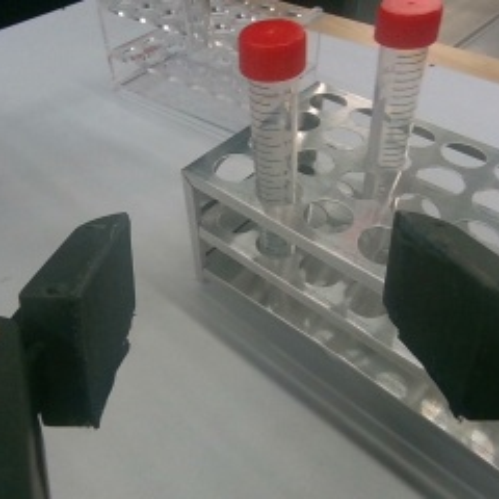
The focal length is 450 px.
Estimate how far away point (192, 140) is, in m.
0.339
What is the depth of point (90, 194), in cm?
29.8
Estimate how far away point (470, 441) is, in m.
0.166
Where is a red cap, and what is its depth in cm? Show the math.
Location: (273, 46)
Opposite edges: (240, 50), (304, 50)
Span in pixels = 304 - 240 = 64 px
Actual span: about 1.9 cm
Depth = focal length * actual span / span in pixels = 450 * 1.9 / 64 = 13.4 cm
